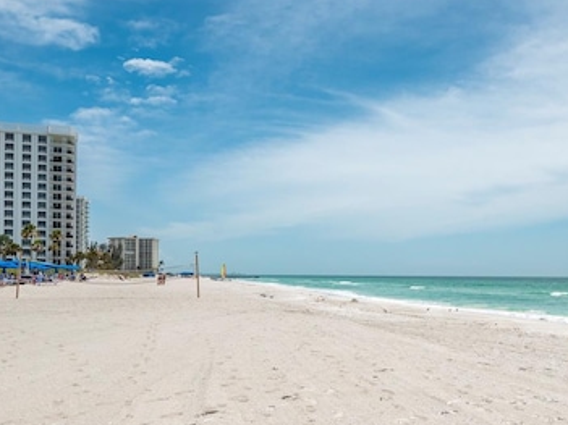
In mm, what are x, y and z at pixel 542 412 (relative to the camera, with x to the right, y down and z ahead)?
(3120, 2423, 6227)

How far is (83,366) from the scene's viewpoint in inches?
360

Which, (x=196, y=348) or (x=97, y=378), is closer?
(x=97, y=378)

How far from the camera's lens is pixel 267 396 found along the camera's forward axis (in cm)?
684

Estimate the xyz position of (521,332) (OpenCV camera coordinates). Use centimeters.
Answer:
(772, 391, 1704)

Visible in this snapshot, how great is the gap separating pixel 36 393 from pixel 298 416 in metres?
3.61

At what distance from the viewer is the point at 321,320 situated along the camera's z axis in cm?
1854

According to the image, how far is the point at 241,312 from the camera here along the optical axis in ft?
72.5

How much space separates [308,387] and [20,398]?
368 cm

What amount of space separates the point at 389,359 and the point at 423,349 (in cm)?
193

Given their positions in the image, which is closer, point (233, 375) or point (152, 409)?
point (152, 409)

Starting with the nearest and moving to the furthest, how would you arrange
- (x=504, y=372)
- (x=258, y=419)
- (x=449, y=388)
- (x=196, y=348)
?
(x=258, y=419) → (x=449, y=388) → (x=504, y=372) → (x=196, y=348)

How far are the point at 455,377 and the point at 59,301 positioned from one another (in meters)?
25.7

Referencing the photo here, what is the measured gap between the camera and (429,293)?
60.6 metres

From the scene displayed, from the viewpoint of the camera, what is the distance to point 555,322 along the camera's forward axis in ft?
74.7

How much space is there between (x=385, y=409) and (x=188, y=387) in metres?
2.79

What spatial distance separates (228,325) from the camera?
52.7ft

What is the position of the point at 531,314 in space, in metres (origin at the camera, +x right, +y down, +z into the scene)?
(12.95, 5.37, 27.52)

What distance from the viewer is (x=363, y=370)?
28.5 ft

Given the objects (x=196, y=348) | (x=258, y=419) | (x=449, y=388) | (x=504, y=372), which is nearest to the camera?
(x=258, y=419)

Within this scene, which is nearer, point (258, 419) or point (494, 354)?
point (258, 419)

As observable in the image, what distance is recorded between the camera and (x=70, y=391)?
729 centimetres

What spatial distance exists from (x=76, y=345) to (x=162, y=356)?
2611mm
